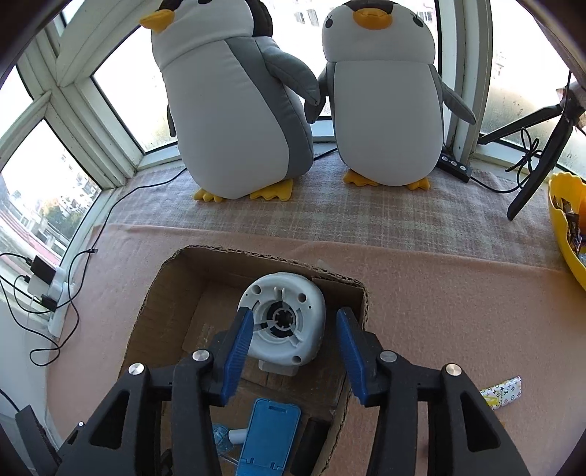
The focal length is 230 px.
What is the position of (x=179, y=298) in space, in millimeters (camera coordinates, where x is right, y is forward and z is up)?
(-106, 189, -40)

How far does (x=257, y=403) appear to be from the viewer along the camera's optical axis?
0.140 m

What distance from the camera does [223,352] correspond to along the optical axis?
0.080m

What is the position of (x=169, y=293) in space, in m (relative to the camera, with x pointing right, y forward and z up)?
(-0.111, 0.178, -0.035)

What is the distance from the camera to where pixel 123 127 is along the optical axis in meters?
0.359

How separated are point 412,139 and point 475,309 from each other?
167 millimetres

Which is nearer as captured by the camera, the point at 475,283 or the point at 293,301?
the point at 293,301

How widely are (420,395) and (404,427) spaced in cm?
2.4

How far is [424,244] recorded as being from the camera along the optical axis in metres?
0.194

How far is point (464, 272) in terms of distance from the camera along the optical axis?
16.6 centimetres

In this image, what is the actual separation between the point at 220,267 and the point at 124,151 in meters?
0.480

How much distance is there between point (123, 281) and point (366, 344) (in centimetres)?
33.6

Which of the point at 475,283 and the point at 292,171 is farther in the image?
the point at 292,171

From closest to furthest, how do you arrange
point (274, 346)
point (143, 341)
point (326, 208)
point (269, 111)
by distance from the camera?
1. point (274, 346)
2. point (143, 341)
3. point (269, 111)
4. point (326, 208)

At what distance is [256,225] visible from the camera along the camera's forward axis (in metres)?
0.253

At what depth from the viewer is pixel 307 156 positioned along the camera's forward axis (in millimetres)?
243

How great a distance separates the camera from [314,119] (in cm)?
21.2
